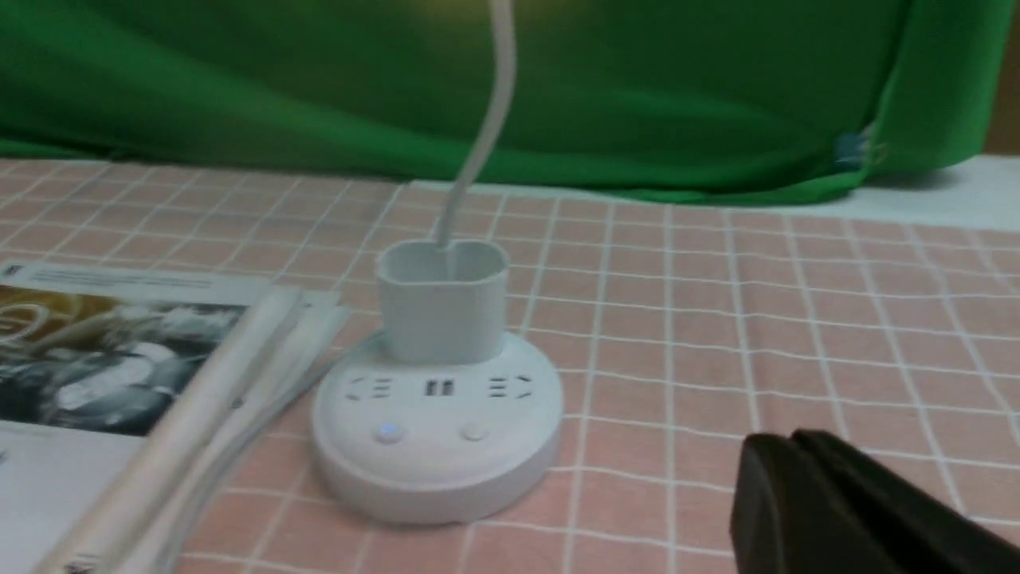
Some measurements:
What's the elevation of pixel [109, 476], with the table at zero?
30 mm
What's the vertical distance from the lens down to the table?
293 mm
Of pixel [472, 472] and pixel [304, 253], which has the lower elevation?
Pixel [304, 253]
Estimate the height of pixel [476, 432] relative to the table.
30 mm
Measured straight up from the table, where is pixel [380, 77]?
84 mm
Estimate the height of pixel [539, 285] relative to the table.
0 mm
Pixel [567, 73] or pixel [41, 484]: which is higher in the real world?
Pixel [567, 73]
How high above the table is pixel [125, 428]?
32 mm
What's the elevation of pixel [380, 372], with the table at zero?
28 mm
